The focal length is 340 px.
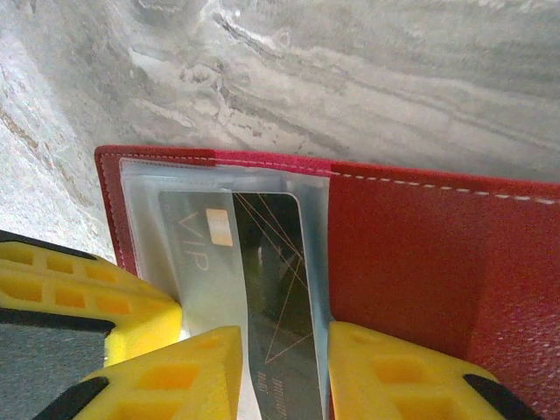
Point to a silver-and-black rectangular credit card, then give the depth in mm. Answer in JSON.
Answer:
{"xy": [267, 263], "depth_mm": 93}

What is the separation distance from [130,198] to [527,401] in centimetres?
12.7

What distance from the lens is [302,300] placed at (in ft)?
0.301

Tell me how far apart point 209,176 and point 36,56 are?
128 mm

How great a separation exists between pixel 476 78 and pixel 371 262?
1.73 inches

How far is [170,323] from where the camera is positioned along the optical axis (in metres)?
0.116

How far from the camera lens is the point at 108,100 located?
5.37 inches

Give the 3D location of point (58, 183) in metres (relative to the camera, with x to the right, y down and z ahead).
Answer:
(-0.120, -0.015, 0.182)

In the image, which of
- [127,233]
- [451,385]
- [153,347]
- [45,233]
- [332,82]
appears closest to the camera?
[451,385]

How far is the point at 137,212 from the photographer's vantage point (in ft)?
0.409

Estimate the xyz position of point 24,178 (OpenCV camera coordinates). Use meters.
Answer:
(-0.156, -0.019, 0.206)

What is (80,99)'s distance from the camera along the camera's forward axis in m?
0.148

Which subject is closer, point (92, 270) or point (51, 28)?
point (92, 270)

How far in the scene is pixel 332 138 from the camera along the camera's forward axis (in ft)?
0.282

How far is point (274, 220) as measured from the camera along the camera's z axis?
87 millimetres

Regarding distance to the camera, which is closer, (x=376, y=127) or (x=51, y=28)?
(x=376, y=127)

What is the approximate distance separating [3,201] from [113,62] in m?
0.180

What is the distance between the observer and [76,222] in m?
0.181
